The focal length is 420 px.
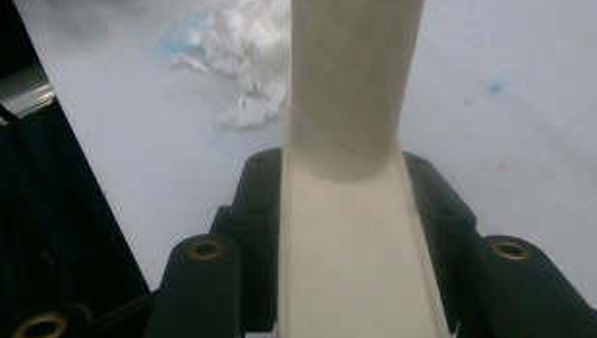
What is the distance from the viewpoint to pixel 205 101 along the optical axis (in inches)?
10.56

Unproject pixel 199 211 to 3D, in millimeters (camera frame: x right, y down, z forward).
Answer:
(-52, 22, 222)

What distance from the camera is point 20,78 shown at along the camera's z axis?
1321mm

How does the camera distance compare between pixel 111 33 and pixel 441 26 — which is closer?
pixel 441 26

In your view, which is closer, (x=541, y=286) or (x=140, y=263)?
(x=541, y=286)

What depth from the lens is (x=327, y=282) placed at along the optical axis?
0.07 metres

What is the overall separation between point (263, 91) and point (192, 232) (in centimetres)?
10.2

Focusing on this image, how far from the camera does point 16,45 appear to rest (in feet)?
4.10

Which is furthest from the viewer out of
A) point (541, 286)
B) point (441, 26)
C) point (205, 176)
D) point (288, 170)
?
point (441, 26)

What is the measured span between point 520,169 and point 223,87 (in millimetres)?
183

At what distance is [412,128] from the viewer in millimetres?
242

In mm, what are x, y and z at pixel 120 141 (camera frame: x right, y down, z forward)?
(-108, -16, 255)

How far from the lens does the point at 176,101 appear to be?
0.888ft

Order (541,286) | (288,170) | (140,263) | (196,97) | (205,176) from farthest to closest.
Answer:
(196,97)
(205,176)
(140,263)
(288,170)
(541,286)

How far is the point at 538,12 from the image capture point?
295 millimetres

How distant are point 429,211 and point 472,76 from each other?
0.21m

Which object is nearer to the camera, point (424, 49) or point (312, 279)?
point (312, 279)

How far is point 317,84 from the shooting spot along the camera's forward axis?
0.09 meters

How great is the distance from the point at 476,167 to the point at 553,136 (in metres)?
0.05

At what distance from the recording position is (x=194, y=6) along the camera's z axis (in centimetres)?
33.0

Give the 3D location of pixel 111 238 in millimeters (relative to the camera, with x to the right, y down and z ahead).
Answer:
(-119, 44, 267)

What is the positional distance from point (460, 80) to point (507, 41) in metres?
0.05

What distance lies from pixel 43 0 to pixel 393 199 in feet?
1.27
